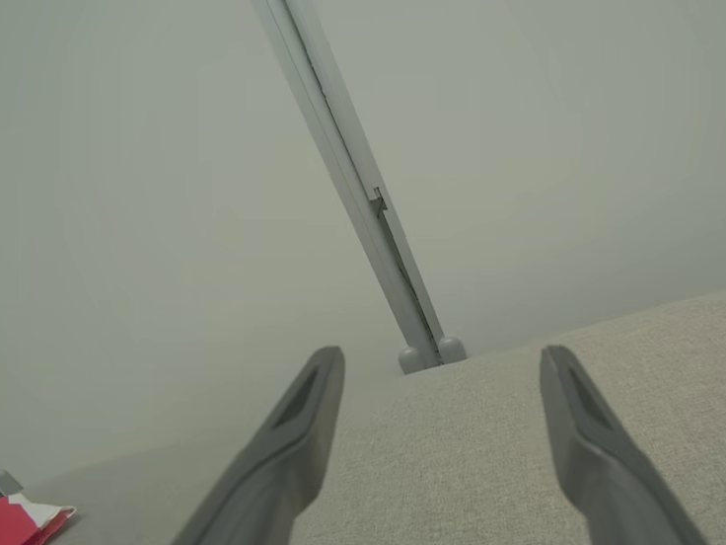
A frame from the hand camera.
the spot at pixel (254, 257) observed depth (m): 0.812
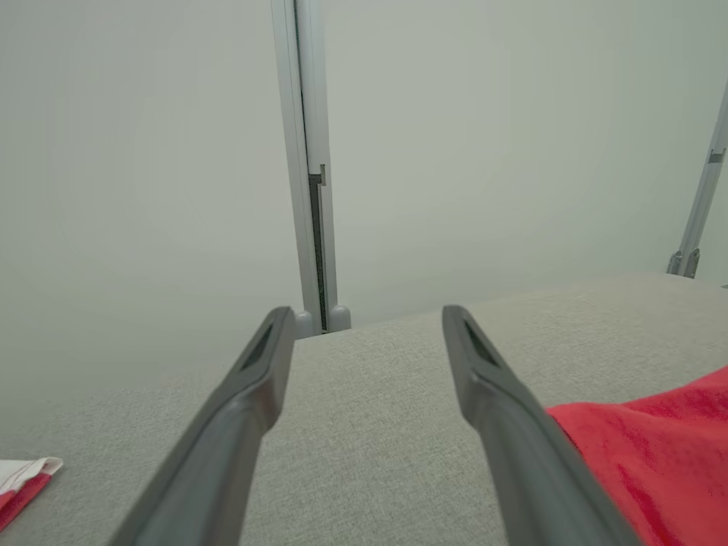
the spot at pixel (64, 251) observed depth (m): 0.552
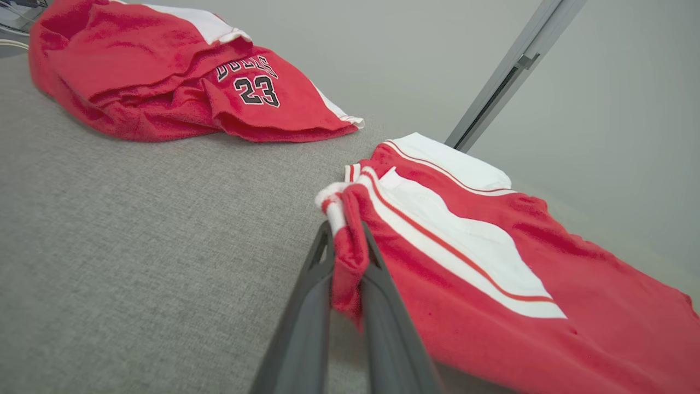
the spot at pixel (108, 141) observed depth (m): 0.171
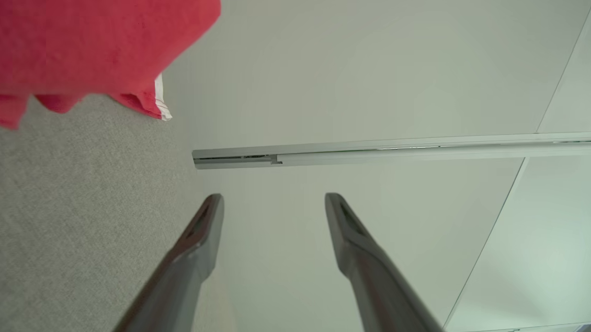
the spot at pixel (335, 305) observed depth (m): 1.143
